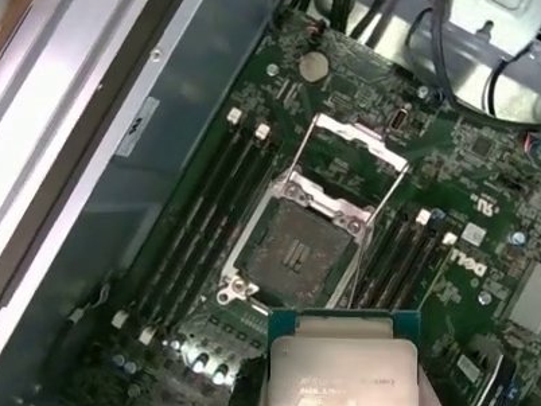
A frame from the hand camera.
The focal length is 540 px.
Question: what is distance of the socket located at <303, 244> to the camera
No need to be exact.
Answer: 350 mm

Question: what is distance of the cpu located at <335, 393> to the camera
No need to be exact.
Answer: 154 mm

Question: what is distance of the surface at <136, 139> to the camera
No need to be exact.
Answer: 255 mm

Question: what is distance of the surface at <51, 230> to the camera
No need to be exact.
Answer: 212 mm

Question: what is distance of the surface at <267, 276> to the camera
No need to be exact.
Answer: 353 mm

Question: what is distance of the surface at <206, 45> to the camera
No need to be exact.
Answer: 254 mm

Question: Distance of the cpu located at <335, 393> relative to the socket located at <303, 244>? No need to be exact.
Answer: 198 mm

